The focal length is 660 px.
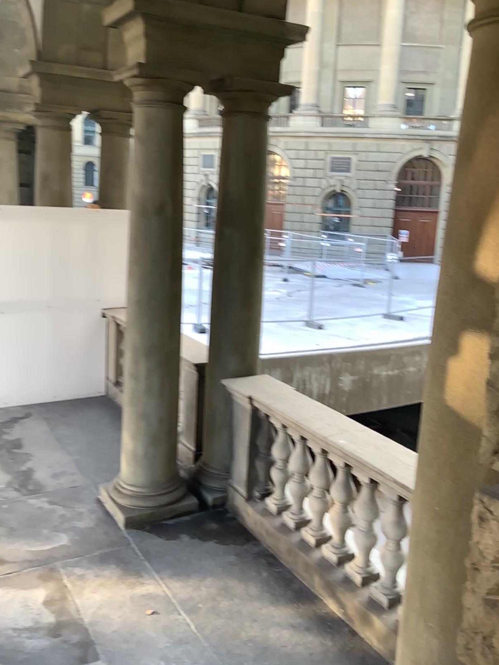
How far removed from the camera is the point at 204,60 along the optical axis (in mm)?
4344

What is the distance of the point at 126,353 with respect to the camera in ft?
15.4

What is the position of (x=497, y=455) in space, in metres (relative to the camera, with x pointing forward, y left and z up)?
(1.50, -0.56, -0.28)

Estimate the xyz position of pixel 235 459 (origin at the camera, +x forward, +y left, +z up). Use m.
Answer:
(4.95, 0.10, -0.93)

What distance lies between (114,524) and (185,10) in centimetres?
347

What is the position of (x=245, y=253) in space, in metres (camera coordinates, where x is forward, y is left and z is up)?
(4.86, 0.03, 0.58)

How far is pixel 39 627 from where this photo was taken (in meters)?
3.63

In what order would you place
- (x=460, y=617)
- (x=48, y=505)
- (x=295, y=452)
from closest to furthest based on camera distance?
(x=460, y=617), (x=295, y=452), (x=48, y=505)

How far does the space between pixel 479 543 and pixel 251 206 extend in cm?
354

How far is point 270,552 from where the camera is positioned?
443cm

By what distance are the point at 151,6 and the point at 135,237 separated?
1465 mm

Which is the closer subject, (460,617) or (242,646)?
(460,617)

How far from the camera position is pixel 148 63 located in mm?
4203

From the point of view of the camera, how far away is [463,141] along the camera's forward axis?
1990 mm

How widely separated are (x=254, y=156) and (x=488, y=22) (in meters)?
2.94

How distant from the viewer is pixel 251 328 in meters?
4.98

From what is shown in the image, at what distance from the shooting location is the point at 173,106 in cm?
435

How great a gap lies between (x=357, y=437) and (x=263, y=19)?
9.36 feet

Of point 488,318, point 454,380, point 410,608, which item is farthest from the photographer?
point 410,608

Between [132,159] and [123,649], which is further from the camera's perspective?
[132,159]

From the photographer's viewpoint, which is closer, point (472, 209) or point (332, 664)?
point (472, 209)

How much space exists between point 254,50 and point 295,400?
2.40 meters

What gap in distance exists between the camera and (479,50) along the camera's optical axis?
6.27 ft
